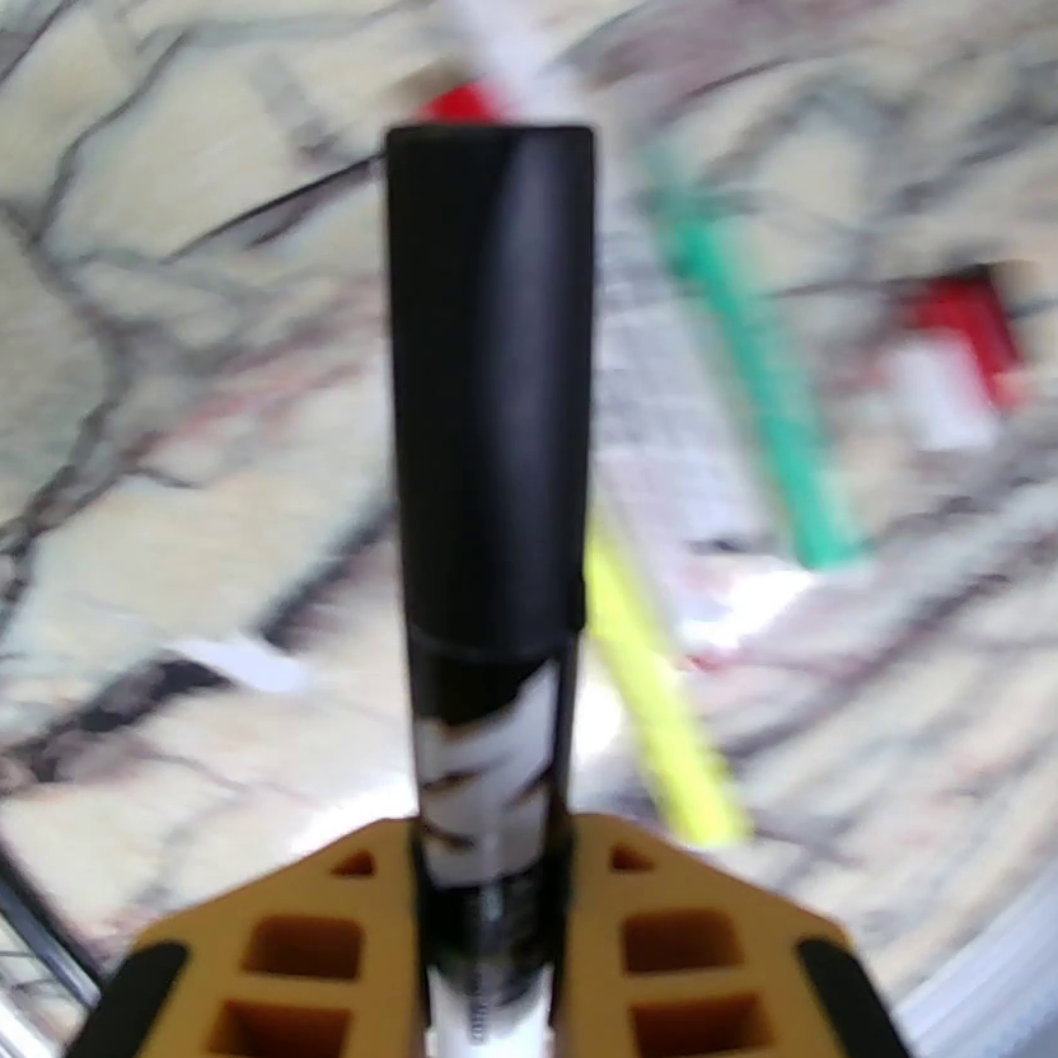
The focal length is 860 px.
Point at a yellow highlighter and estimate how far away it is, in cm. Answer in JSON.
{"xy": [691, 786], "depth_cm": 19.3}
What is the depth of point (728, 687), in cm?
20.7
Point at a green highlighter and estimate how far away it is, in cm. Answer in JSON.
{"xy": [769, 375], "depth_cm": 18.9}
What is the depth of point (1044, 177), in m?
0.22
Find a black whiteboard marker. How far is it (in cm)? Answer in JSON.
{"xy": [492, 207], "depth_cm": 5.0}
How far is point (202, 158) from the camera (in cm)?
17.1
